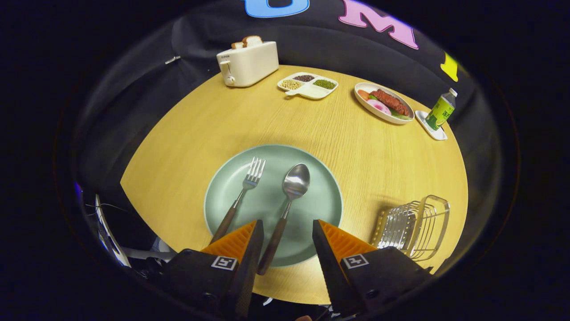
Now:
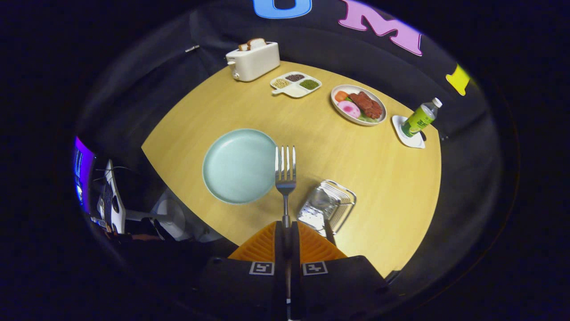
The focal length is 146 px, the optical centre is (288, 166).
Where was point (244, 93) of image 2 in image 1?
[244, 101]
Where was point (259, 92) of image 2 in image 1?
[265, 98]
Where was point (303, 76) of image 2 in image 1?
[312, 77]
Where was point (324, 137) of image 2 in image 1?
[371, 143]
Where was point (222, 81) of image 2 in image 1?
[212, 90]
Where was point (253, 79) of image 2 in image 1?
[252, 83]
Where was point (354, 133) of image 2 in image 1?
[395, 134]
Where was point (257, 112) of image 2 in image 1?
[272, 120]
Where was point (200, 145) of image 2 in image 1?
[195, 175]
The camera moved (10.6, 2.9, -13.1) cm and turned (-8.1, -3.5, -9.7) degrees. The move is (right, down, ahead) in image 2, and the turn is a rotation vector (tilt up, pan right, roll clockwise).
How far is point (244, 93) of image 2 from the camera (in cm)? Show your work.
Same point in image 1: (244, 101)
Lens distortion: too large to triangulate
Depth by eye ≈ 47.7 cm
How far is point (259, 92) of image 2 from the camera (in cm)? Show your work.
Same point in image 1: (265, 98)
Lens distortion: too large to triangulate
Depth by eye ≈ 47.1 cm
